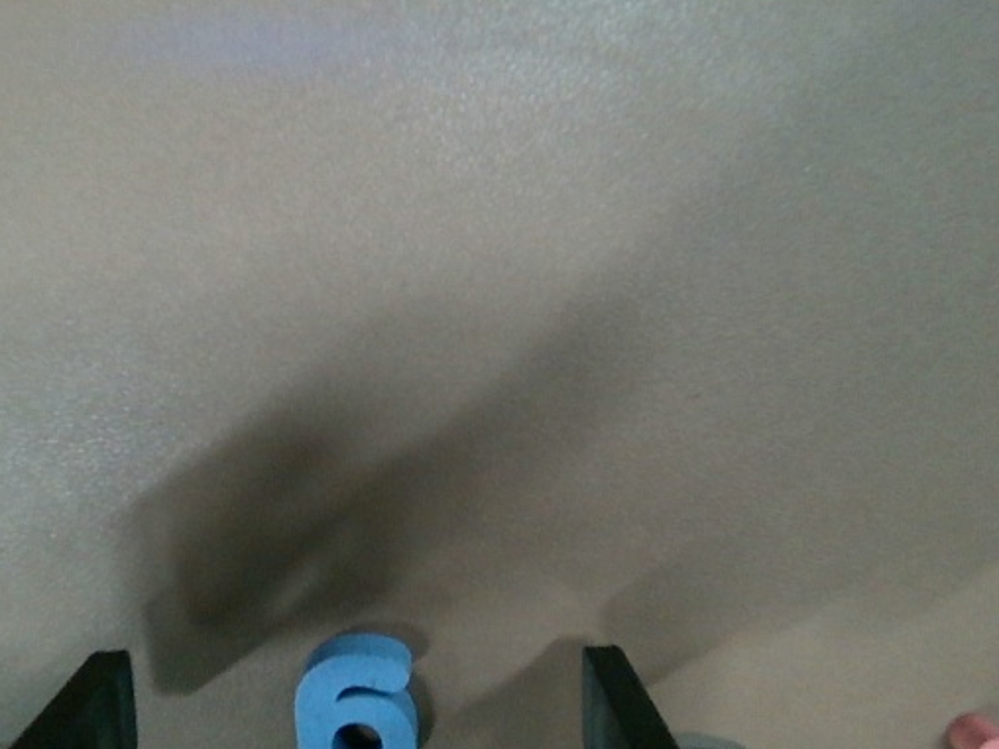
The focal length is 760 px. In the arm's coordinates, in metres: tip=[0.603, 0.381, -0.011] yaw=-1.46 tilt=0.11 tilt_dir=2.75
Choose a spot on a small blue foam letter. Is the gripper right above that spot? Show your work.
Small blue foam letter: pixel (354, 704)
Where the gripper would land: (359, 659)
Gap right in the image: about 0.001 m
Gap up in the image: about -0.001 m
Image right, in the arm's axes = (cos(yaw), sin(yaw)) = (cos(-1.46), sin(-1.46)) = (0.111, -0.994)
Image up, in the arm's axes = (-sin(yaw), cos(yaw)) = (0.994, 0.111)
Move = gap right * image right + gap up * image up = 0.001 * (0.111, -0.994) + (-0.001) * (0.994, 0.111) = (-0.001, -0.001) m
Goal = tip + move = (0.603, 0.381) + (-0.001, -0.001) = (0.602, 0.380) m
Length of the move = sqrt((-0.001)^2 + (-0.001)^2) = 0.001 m
Lined up (within 0.02 m)? 0.001 < 0.02, so yes
